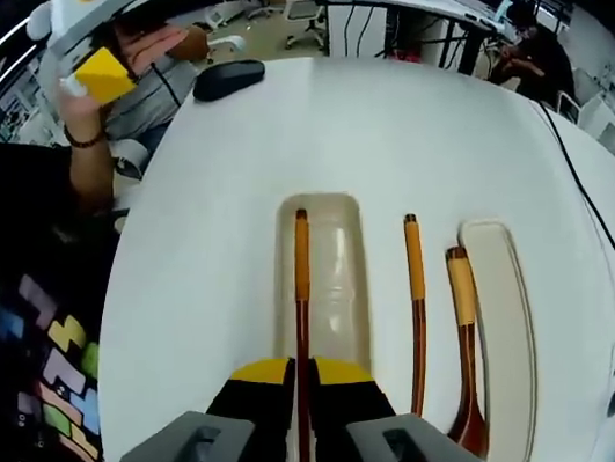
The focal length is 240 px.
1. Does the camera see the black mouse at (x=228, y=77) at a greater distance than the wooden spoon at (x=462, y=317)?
Yep
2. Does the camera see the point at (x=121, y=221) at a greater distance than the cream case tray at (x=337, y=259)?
Yep
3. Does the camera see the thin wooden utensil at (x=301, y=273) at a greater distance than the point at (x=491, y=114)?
Nope
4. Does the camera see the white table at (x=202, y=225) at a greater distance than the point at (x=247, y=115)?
Nope
